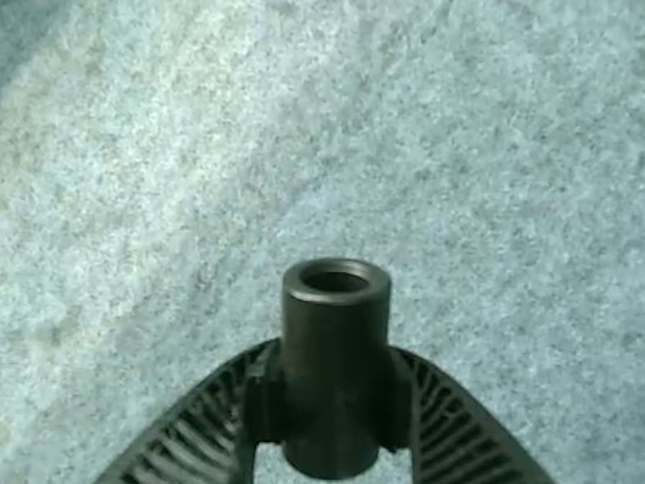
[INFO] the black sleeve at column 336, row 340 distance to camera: 0.107m
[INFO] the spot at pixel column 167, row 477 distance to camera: 0.091m
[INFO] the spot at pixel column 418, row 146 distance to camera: 0.182m
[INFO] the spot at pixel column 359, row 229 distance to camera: 0.184m
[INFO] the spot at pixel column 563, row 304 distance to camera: 0.158m
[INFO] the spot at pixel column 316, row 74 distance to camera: 0.200m
